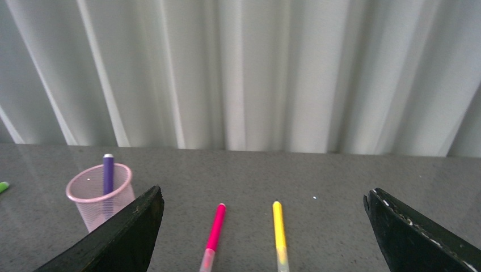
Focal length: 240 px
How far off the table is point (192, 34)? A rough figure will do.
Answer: Its height is 11 inches.
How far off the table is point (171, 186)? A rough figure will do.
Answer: It's 0 inches up.
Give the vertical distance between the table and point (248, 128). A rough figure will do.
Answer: It's 3 inches up.
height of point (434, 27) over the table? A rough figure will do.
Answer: Its height is 12 inches.
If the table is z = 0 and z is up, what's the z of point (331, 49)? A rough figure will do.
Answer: It's 10 inches up.
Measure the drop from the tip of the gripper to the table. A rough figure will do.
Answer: The tips are 10 inches up.
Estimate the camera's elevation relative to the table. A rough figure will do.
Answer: The camera is at 13 inches.
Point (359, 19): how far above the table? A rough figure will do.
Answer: Its height is 12 inches.
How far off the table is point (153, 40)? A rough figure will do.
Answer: Its height is 11 inches.
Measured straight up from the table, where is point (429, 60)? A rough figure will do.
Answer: It's 9 inches up.
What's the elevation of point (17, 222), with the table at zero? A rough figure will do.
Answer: Its height is 0 inches.
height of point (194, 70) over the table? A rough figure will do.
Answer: Its height is 8 inches.
